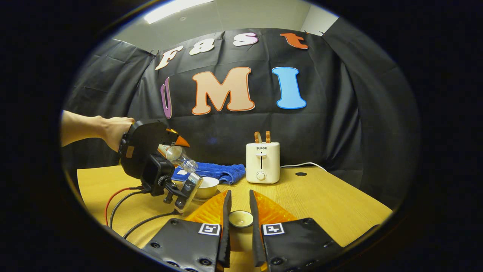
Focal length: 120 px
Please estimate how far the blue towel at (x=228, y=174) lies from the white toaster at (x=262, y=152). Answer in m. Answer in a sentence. A straight line from the blue towel at (x=228, y=174) to the white toaster at (x=262, y=152) would be 0.158 m long.
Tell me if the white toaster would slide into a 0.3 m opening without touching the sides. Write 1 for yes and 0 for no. 1
